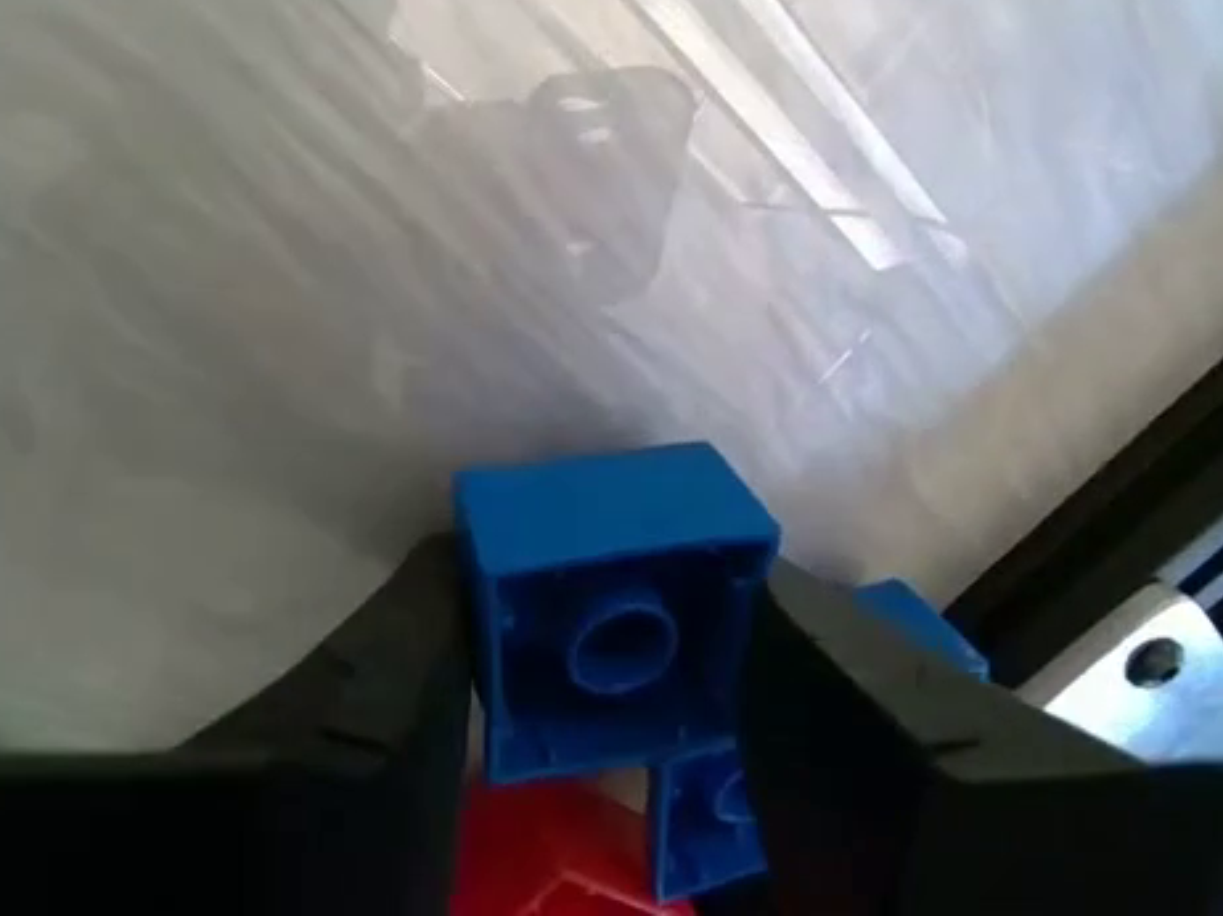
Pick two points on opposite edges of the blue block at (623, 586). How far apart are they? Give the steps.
Real size ≈ 3.7 cm
Edge pixels: (608, 455), (645, 763)
Size in the image = √((645 - 608)² + (763 - 455)²) = 310 px
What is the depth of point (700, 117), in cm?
9.0
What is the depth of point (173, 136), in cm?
7.7
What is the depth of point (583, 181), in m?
0.090
